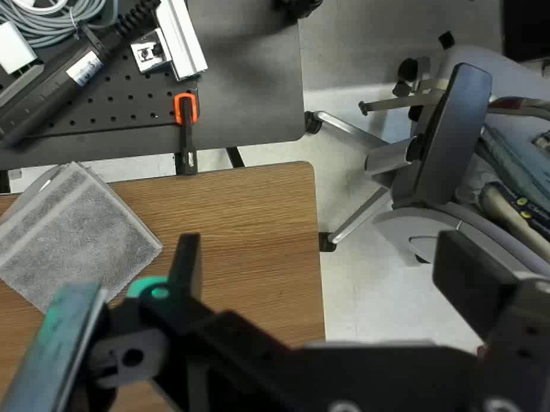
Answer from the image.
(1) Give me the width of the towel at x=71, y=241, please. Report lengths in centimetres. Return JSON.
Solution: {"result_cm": 18.0}
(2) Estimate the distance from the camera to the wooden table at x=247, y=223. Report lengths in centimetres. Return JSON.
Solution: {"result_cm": 65.3}
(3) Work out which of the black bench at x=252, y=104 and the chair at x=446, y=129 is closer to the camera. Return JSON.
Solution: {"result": "black bench"}
